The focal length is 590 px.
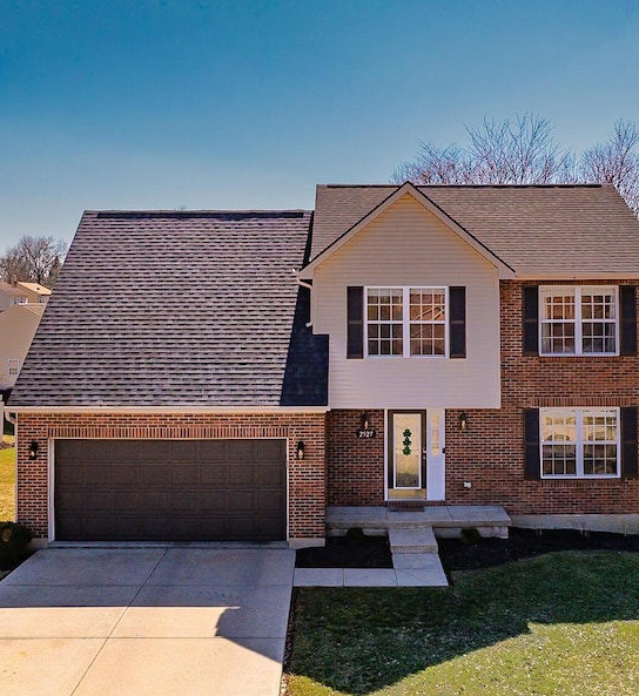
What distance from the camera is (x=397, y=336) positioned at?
1243 centimetres

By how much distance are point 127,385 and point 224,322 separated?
250 centimetres

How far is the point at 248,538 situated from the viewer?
1171 centimetres

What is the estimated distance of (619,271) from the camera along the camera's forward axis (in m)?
12.4

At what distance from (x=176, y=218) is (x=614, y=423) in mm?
11868

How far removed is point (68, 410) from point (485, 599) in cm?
832

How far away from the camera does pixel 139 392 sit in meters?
11.7

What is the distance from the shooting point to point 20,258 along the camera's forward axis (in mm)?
78657

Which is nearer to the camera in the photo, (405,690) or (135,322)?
(405,690)

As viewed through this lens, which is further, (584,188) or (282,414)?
(584,188)

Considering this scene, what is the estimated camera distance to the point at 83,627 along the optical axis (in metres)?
8.38

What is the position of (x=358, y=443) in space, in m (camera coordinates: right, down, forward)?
(0.87, 2.09, 12.81)

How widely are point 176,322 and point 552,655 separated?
9.55m

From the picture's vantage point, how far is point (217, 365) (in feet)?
40.0

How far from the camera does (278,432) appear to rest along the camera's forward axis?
38.0ft

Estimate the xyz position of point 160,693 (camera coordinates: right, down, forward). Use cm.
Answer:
(-182, 396, 674)

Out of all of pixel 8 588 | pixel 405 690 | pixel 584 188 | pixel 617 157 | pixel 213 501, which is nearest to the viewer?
pixel 405 690

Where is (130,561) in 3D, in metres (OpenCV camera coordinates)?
(-3.45, 3.92, 10.82)

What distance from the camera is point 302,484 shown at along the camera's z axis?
11482 mm

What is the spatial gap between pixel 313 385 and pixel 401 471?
297 cm

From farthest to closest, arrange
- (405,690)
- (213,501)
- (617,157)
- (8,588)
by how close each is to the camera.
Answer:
(617,157), (213,501), (8,588), (405,690)

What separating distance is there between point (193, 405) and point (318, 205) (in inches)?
258
